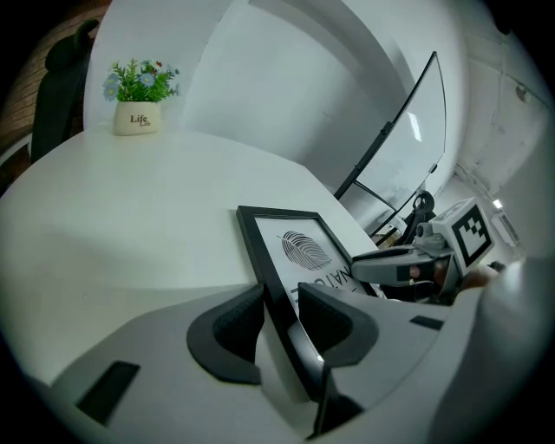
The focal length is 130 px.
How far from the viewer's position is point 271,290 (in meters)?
0.105

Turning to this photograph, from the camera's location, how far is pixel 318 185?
18.23 inches

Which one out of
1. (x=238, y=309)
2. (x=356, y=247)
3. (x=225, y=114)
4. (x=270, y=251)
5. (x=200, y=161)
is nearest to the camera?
(x=238, y=309)

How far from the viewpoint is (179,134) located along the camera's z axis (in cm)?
26.3

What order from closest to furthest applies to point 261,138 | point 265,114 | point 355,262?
point 355,262, point 265,114, point 261,138

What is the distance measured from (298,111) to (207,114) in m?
0.422

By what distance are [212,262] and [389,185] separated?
1099mm

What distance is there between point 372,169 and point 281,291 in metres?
0.737

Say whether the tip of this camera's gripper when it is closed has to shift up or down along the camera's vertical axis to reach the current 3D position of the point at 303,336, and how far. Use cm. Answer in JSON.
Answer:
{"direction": "down", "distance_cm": 3.7}

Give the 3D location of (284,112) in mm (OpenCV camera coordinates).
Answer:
(25, -525, 518)

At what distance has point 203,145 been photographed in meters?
0.273

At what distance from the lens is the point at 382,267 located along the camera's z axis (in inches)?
4.96

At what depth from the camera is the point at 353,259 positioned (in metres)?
0.181

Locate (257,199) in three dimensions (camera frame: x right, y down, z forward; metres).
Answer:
(-0.036, -0.035, 0.206)

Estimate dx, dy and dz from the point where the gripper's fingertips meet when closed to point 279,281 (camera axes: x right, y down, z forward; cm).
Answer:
(-0.8, 0.0, 0.1)

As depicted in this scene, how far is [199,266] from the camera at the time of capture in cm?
9.7

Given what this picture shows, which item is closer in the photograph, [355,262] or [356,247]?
[355,262]

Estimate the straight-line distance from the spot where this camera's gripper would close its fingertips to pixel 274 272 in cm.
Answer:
1.5

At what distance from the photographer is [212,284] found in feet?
0.303

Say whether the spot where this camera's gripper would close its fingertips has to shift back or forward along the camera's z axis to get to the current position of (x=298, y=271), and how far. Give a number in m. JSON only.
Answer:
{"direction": "forward", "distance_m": 0.025}

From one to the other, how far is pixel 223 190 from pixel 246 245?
3.97 inches

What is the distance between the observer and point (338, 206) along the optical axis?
1.272 ft

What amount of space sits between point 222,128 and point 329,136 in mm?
598

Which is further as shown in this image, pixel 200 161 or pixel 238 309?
pixel 200 161

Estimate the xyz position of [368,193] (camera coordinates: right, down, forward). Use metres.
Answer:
(0.961, -0.303, 1.235)

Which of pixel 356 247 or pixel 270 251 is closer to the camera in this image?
pixel 270 251

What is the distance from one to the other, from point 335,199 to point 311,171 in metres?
0.487
